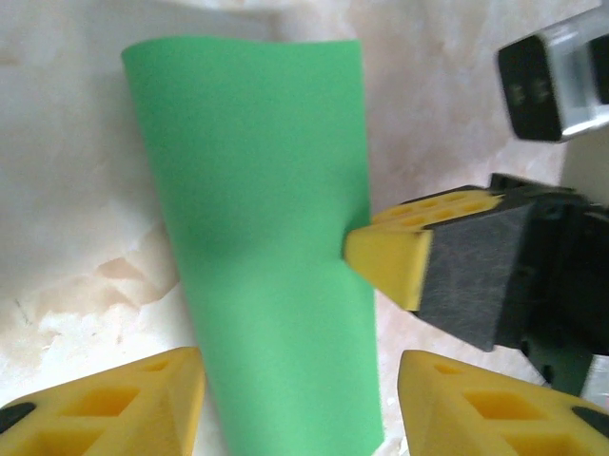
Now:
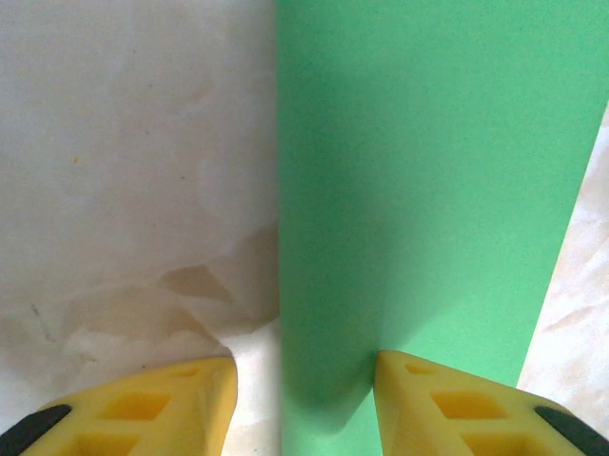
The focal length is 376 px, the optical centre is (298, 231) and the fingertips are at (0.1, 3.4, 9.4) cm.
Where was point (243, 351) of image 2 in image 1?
[158, 312]
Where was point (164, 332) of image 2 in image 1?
[103, 307]
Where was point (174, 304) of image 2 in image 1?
[107, 286]
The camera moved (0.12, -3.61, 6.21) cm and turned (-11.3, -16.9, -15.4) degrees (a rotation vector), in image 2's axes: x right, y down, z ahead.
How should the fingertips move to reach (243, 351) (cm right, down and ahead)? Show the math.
In image 1: (158, 312)
Lens distortion: small
With the camera's turn undone = (158, 312) rotated by (11.3, 16.9, 15.4) degrees = (270, 212)
Disparity in y = 212 - 351 = -139 px
Pixels from centre = 212 - 231 = -19 px
Depth = (focal length * move down - pixels from centre * move ahead) / disparity = (376 * (-3.61) - (-19) * 6.21) / (-139) = (-1357.36 - (-117.99)) / (-139) = -1239.37 / (-139) = 8.9 cm
Right of the camera = (x - centre x) * depth / focal length = (243 - 298) * 8.9 / 376 = -1.3 cm
Down from the camera = (y - centre y) * depth / focal length = (351 - 231) * 8.9 / 376 = 2.8 cm
From the fingertips = (right, down, depth) - fingertips = (-1.3, 2.8, 8.9) - (0.1, 3.4, 9.4) = (-1.4, -0.6, -0.5) cm
Is that point where the fingertips would close? yes
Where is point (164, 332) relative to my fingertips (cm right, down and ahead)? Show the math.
In image 1: (103, 307)
Lens distortion: small
With the camera's turn undone = (103, 307) rotated by (11.3, 16.9, 15.4) degrees = (226, 194)
Disparity in y = 194 - 332 = -138 px
Pixels from centre = 194 - 231 = -37 px
Depth = (focal length * move down - pixels from centre * move ahead) / disparity = (376 * (-3.61) - (-37) * 6.21) / (-138) = (-1357.36 - (-229.77)) / (-138) = -1127.59 / (-138) = 8.2 cm
Right of the camera = (x - centre x) * depth / focal length = (164 - 298) * 8.2 / 376 = -2.9 cm
Down from the camera = (y - centre y) * depth / focal length = (332 - 231) * 8.2 / 376 = 2.2 cm
From the fingertips = (right, down, depth) - fingertips = (-2.9, 2.2, 8.2) - (0.1, 3.4, 9.4) = (-3.0, -1.2, -1.2) cm
Is that point where the fingertips would close? maybe
